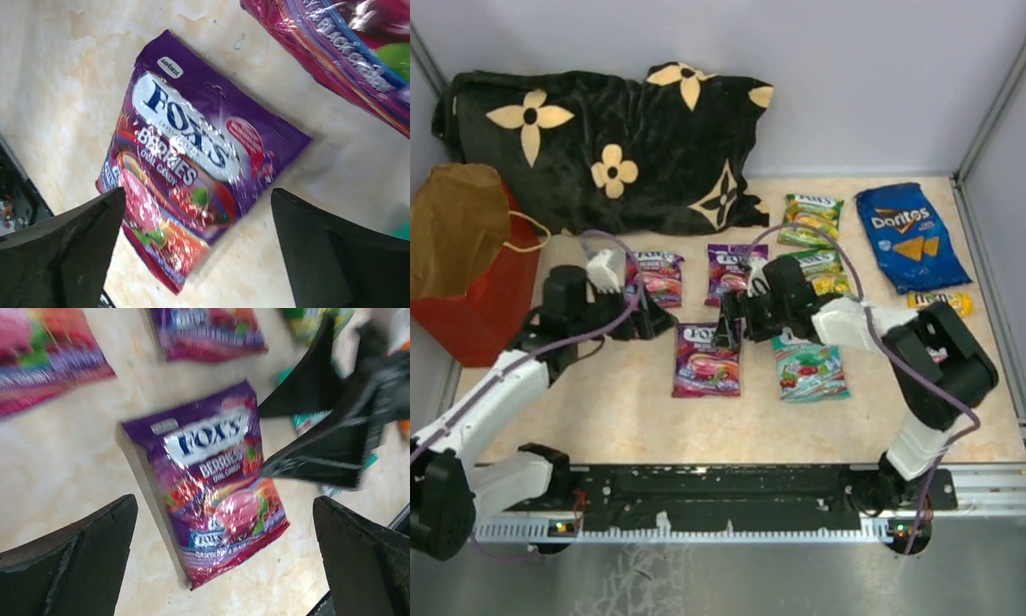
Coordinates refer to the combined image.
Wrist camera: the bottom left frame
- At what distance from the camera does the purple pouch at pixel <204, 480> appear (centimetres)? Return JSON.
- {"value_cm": 27.0}
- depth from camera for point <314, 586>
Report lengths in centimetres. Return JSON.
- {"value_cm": 37.6}
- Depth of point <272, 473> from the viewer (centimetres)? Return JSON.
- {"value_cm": 24.8}
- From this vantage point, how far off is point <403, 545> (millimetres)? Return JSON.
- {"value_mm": 82}
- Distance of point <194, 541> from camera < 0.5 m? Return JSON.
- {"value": true}
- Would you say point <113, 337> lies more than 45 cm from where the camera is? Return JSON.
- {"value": false}
